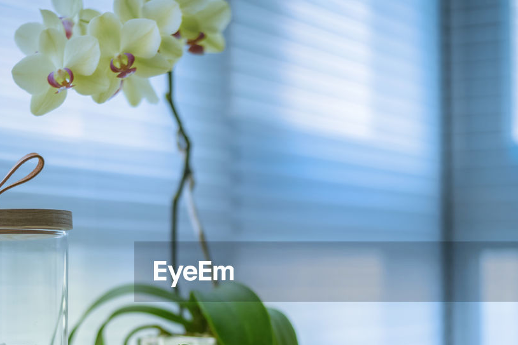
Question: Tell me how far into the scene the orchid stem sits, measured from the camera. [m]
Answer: 1.40 m

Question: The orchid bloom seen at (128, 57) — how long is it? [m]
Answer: 0.09 m

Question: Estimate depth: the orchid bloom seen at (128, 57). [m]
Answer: 1.14 m

